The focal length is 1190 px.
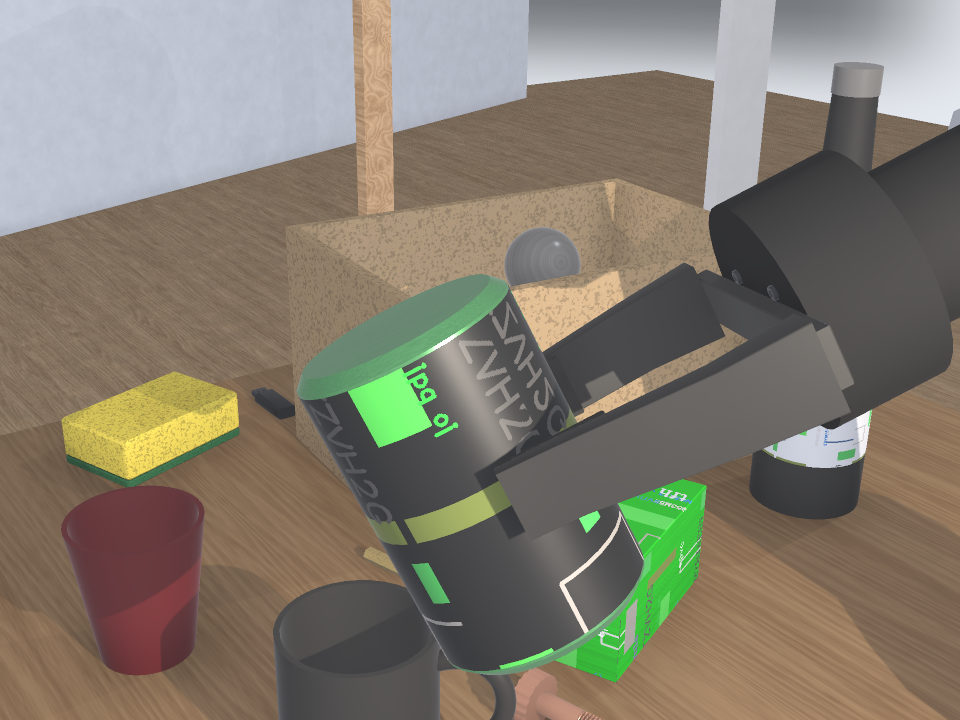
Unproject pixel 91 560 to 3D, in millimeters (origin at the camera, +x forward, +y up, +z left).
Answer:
(616, -104, 201)

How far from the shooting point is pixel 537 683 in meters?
0.608

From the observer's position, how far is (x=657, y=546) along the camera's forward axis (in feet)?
2.183

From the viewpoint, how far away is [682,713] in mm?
630

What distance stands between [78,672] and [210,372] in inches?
84.27

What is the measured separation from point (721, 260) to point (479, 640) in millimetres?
154

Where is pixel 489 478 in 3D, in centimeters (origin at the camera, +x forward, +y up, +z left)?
(34.7, -3.5, -0.3)

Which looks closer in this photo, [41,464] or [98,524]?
[98,524]

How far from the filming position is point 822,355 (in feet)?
1.065

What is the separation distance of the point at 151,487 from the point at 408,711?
0.226m

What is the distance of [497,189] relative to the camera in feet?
14.227

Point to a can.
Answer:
(438, 484)

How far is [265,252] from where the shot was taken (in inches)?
141.91

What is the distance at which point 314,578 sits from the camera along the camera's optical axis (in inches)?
29.31

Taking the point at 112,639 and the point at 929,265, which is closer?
the point at 929,265

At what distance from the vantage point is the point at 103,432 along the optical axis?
848 millimetres

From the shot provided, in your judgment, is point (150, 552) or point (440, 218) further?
point (440, 218)

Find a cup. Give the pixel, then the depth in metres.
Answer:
(143,584), 0.624 metres

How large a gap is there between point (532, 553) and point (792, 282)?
11.0 cm
